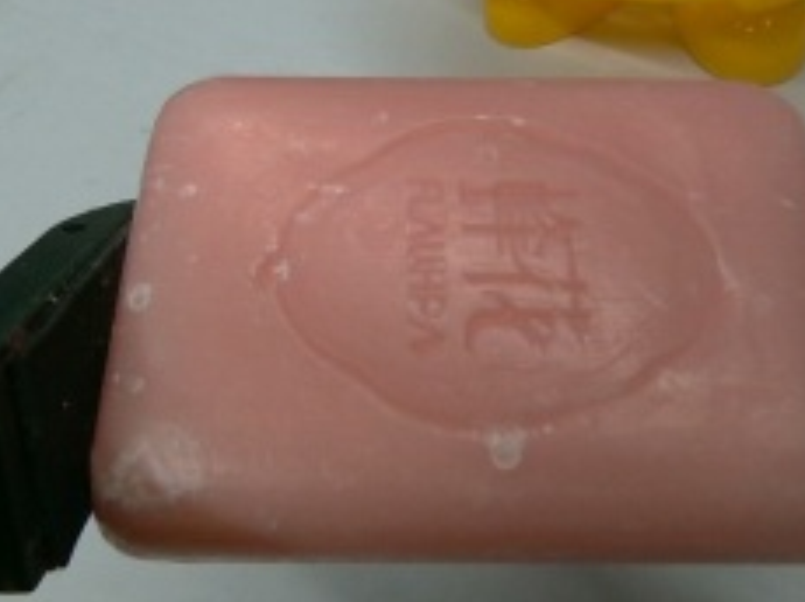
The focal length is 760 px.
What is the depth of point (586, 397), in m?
0.071
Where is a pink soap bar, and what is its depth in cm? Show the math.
Position in the image: (491, 341)
Opposite edges: (496, 559), (500, 83)
Size in the image = √((500 − 496)² + (559 − 83)²) = 476 px
Real size ≈ 5.0 cm
Depth = focal length × real size / size in the image = 760 × 5.0 / 476 = 8.0 cm
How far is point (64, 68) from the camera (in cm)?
26.0
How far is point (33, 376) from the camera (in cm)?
6.8
